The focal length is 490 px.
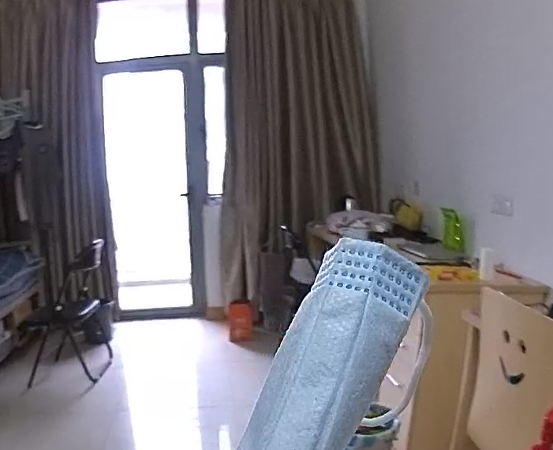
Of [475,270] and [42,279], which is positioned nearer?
[475,270]

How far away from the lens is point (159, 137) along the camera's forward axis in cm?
364.7

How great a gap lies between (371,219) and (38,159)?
2241 mm

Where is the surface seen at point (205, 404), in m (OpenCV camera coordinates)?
(-0.346, 0.870, 2.236)

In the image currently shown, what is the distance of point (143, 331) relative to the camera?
3344 mm

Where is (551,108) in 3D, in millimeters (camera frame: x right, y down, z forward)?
(1053, -526, 1656)

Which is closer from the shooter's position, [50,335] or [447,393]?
[447,393]

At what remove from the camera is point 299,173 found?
141.59 inches

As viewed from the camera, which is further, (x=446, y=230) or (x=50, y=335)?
(x=50, y=335)

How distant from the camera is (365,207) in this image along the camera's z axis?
3.652 m

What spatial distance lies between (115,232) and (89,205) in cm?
32.1

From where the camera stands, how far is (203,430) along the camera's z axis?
1.974 metres

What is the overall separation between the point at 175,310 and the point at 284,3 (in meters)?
2.568

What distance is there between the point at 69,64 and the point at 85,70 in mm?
138

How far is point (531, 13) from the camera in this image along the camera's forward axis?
66.69 inches

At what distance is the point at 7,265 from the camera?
2.895m

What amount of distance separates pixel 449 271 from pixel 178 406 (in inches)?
55.88

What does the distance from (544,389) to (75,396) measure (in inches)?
88.52

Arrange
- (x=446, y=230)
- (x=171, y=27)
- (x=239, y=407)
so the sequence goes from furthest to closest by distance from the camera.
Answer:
1. (x=171, y=27)
2. (x=446, y=230)
3. (x=239, y=407)

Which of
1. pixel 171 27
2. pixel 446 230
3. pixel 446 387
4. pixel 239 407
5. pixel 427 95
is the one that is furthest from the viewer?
pixel 171 27

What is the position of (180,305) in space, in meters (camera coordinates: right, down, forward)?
(-0.753, 0.618, 3.720)

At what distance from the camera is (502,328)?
40.51 inches

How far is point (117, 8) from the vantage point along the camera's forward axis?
3512 millimetres
